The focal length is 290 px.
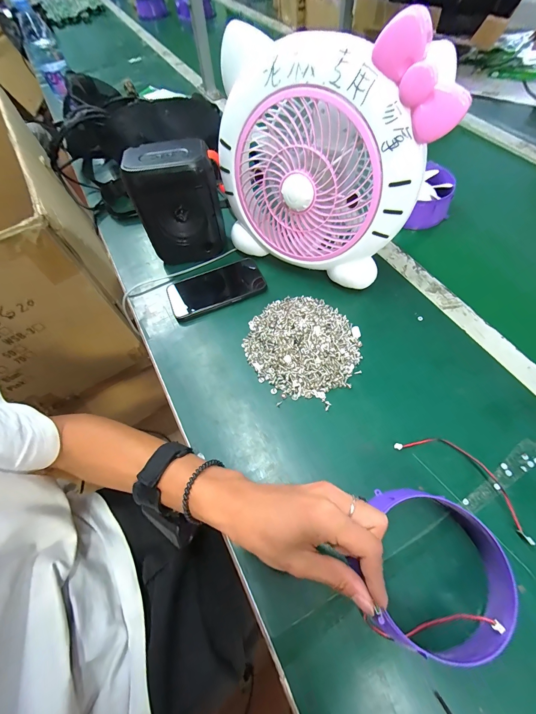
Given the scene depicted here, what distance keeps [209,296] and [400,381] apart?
37.5cm

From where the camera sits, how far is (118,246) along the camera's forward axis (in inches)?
20.67

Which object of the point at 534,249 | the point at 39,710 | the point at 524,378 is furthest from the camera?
the point at 534,249

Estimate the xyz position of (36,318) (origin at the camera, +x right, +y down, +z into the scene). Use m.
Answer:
(-0.331, -0.055, 0.413)

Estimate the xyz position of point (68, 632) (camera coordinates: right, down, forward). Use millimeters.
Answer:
(-207, 286, 301)

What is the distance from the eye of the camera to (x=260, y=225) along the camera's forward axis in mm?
424

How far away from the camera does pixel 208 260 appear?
0.494 m

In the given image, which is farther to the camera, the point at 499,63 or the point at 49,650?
the point at 499,63

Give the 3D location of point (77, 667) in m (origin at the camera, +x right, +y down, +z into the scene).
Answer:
(-0.202, 0.330, 0.307)

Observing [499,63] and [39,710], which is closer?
[39,710]

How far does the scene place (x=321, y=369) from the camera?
373 mm

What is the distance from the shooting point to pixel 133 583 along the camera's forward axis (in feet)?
1.245

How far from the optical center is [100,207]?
1.826ft

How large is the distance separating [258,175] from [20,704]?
59.5 centimetres

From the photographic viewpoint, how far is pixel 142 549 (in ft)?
1.268

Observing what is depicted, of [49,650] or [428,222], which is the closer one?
[49,650]

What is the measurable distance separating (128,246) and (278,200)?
0.305 metres

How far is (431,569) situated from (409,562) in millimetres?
20

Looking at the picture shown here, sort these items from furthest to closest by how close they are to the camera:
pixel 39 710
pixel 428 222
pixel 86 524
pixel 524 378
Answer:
pixel 428 222, pixel 86 524, pixel 524 378, pixel 39 710

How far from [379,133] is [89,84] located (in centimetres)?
58.7

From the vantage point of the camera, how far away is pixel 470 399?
354 mm

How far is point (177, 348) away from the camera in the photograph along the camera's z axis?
417 mm

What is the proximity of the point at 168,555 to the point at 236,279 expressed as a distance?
17.93 inches
